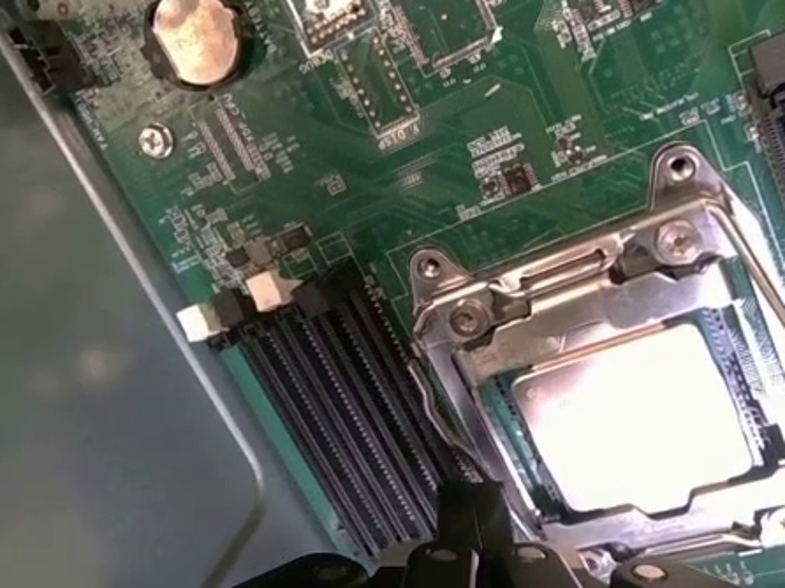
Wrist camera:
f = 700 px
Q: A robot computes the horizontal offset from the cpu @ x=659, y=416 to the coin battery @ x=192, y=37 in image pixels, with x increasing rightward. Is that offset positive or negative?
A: negative
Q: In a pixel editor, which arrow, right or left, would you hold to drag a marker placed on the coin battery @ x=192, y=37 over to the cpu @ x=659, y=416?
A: right
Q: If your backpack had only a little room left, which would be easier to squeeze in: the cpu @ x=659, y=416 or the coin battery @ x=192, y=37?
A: the coin battery
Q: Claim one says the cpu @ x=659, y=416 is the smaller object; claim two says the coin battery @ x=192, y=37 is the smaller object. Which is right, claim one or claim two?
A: claim two
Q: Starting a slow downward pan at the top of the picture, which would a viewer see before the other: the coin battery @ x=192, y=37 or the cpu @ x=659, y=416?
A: the coin battery
